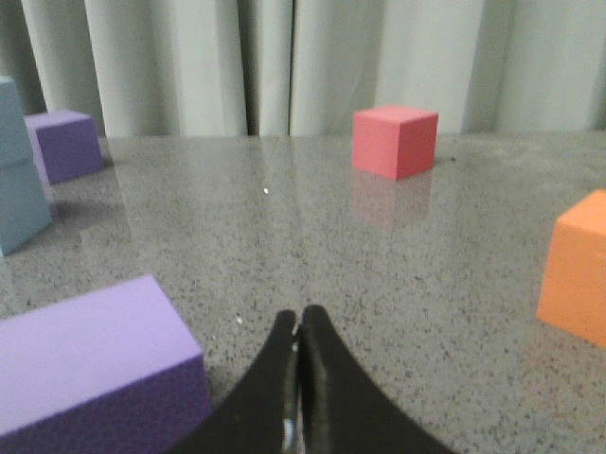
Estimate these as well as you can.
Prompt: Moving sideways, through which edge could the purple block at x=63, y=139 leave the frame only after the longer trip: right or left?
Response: Right.

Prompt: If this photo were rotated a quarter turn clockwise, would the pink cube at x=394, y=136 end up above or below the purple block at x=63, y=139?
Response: Below.

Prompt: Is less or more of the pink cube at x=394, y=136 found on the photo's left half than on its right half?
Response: Less.

